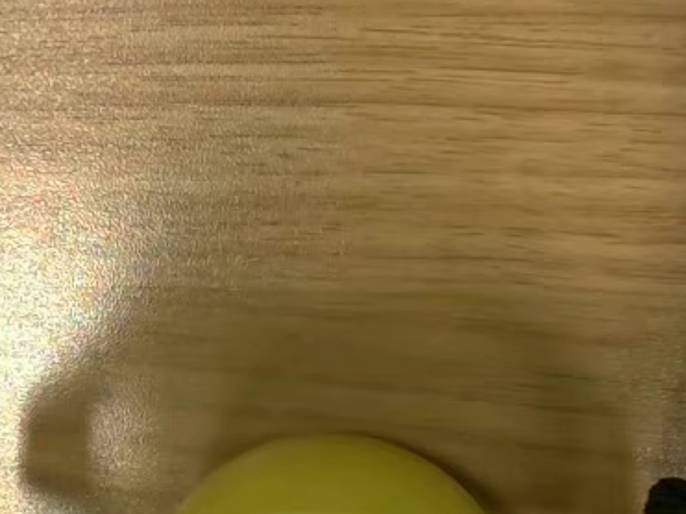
> Report the depth value at the spot at pixel (220,496).
A: 8.8 centimeters
B: 5.3 centimeters
C: 14.7 centimeters
D: 24.5 centimeters
A
> Report the depth value at the spot at pixel (416,12).
A: 4.2 centimeters
B: 9.1 centimeters
B
> Report the depth value at the spot at pixel (256,143).
A: 9.5 centimeters
B: 6.6 centimeters
C: 13.5 centimeters
D: 4.7 centimeters
A
> Report the depth value at the spot at pixel (600,487).
A: 10.1 centimeters
B: 4.8 centimeters
C: 6.9 centimeters
A
> Report the depth value at the spot at pixel (2,368).
A: 17.1 centimeters
B: 10.1 centimeters
C: 6.0 centimeters
B
> Report the depth value at the spot at pixel (187,392).
A: 10.0 centimeters
B: 20.1 centimeters
A
> Not the pixel distance, the real one: how far is the spot at pixel (256,143) from the spot at pixel (600,487)?
A: 3.2 centimeters
B: 6.6 centimeters
B
> How far into the scene is the spot at pixel (500,213), counting from the camera?
A: 26.1 centimeters
B: 9.5 centimeters
C: 15.8 centimeters
D: 43.2 centimeters
B
